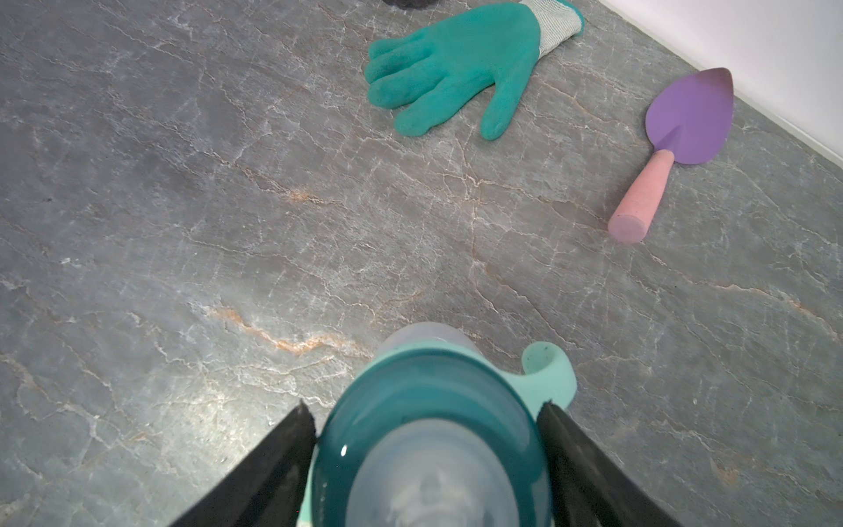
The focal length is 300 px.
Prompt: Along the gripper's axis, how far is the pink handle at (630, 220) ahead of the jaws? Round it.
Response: Ignoring sideways offset, the pink handle at (630, 220) is ahead of the fingertips along the gripper's axis by 14 cm.

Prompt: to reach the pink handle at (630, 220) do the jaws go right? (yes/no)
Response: yes

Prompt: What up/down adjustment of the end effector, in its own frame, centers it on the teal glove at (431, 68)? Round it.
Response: The up/down offset of the teal glove at (431, 68) from the tool axis, in the gripper's frame, is 11 cm up.

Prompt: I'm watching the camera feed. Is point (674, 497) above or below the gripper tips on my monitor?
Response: In the camera image, point (674, 497) is below the gripper tips.

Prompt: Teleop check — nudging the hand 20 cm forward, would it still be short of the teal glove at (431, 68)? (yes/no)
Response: yes

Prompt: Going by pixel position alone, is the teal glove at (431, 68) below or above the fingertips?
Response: In the photo, the teal glove at (431, 68) is above the fingertips.

